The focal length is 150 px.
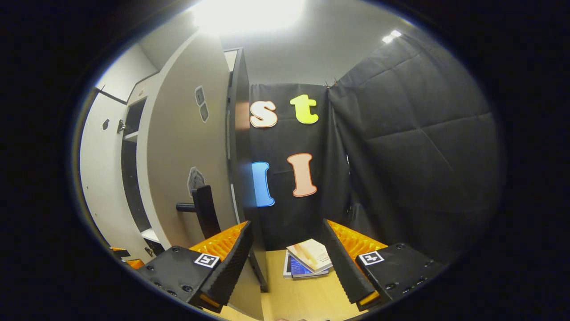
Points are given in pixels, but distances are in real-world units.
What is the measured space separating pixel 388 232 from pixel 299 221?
1.805ft

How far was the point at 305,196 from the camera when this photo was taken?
2.822ft

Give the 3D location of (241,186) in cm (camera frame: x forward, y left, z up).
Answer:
(32.3, 10.7, -6.2)

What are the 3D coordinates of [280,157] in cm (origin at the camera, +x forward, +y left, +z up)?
(85.9, 3.3, 4.5)

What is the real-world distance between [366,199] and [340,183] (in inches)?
8.81

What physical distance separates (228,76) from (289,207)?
0.804 m

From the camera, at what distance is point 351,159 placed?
83.3 centimetres

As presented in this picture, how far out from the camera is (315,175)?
898mm

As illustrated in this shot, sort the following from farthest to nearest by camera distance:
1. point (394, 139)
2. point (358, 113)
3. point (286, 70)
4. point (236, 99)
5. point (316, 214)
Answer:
point (286, 70)
point (316, 214)
point (358, 113)
point (394, 139)
point (236, 99)

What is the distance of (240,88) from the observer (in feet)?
1.212

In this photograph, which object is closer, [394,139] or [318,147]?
[394,139]

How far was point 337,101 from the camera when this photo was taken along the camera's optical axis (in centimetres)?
91.1

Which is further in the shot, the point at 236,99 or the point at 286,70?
the point at 286,70

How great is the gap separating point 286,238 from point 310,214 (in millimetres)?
238

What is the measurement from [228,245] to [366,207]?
2.777ft

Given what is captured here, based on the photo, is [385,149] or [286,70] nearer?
[385,149]

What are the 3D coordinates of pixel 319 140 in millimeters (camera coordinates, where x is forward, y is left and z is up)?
(939, -237, 184)

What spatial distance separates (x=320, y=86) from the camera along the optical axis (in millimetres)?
1043

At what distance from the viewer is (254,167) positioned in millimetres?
749

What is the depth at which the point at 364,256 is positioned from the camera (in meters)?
0.060

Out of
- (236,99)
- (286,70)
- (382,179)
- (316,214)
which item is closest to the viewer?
(236,99)

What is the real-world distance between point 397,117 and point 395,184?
34.1 centimetres

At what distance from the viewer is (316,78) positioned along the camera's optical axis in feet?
3.493
